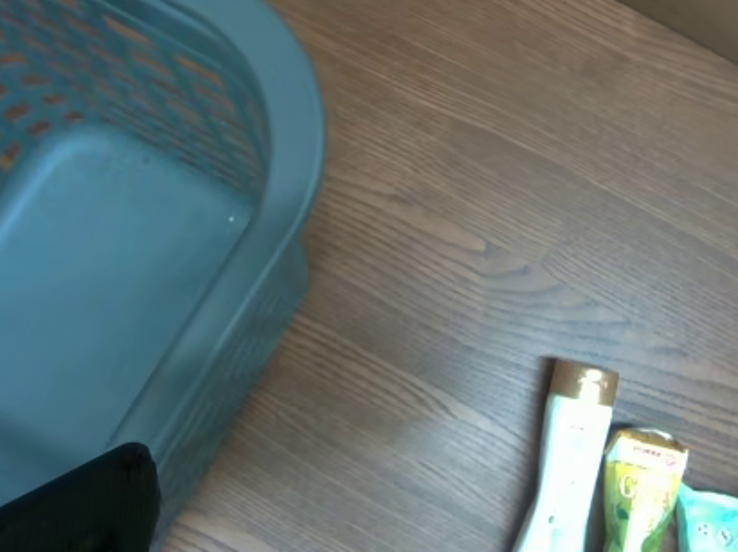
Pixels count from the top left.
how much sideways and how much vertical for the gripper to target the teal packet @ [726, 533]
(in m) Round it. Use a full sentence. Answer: Depth aside, aligning with the teal packet @ [726, 533] needs a move of 0.20 metres right and 0.29 metres down.
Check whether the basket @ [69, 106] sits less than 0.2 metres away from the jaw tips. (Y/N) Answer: N.
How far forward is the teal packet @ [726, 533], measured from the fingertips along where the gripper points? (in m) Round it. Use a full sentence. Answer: The approach-axis offset between the TCP and the teal packet @ [726, 533] is 0.23 metres.
